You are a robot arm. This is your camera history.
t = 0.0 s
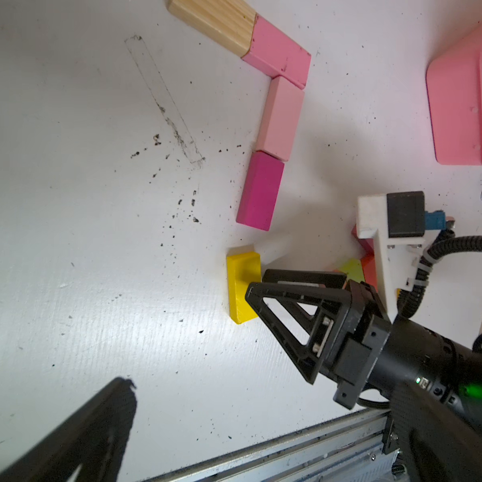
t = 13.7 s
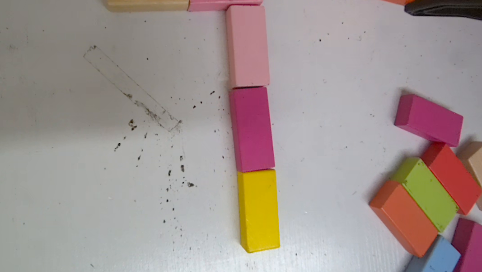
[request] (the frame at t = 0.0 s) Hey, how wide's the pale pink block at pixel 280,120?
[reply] Something like 33 mm.
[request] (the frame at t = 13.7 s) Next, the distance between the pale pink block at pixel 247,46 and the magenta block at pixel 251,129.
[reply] ~61 mm
